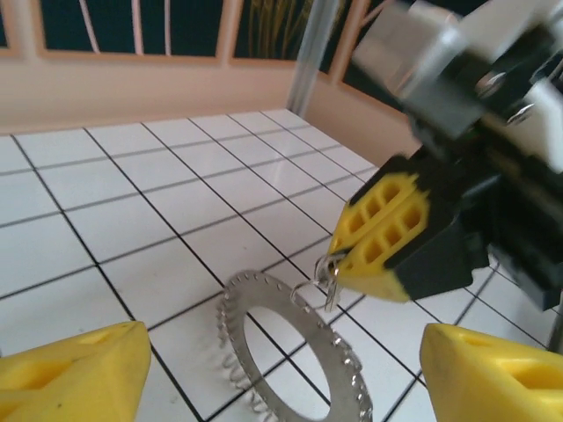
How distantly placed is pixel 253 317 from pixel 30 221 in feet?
0.91

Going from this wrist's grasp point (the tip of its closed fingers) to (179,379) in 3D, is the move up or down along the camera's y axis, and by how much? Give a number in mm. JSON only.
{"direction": "down", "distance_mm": 110}

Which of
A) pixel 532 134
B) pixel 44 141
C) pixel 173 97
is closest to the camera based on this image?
pixel 532 134

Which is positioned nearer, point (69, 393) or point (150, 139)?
point (69, 393)

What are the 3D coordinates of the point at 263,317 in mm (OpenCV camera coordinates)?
(-18, 113, 375)

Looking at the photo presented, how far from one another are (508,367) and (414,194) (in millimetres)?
98

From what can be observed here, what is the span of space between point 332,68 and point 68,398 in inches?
35.87

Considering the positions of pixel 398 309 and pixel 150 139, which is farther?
pixel 150 139

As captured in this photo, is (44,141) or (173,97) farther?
(173,97)

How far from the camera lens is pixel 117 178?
49.7cm

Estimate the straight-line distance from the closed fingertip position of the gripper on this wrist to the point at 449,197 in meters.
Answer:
0.10

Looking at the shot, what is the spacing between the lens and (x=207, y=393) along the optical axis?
0.30m

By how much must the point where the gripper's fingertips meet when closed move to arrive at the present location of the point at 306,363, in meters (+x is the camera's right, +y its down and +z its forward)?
(0.025, 0.115, 0.250)

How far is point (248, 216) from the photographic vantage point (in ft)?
1.67

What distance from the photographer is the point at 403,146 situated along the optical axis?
2.577 feet

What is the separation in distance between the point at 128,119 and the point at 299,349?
530 mm

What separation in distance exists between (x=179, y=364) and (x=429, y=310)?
31.7 centimetres

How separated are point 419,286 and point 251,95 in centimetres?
75.9

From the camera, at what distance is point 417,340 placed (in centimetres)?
40.4

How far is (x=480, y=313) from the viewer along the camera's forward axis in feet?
1.55

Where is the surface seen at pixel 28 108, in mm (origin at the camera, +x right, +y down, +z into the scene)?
(-391, -162, 536)

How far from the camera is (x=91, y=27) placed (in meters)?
0.54

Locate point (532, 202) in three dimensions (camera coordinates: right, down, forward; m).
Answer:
(0.099, -0.004, 0.135)

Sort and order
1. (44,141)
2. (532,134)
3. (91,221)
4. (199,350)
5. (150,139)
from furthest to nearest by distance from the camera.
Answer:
(150,139) → (44,141) → (91,221) → (199,350) → (532,134)

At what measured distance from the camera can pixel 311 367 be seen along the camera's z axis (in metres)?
0.34

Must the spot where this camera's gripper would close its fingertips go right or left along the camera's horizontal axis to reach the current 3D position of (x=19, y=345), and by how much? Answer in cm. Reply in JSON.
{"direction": "left", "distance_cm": 21.9}

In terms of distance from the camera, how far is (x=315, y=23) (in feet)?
2.73
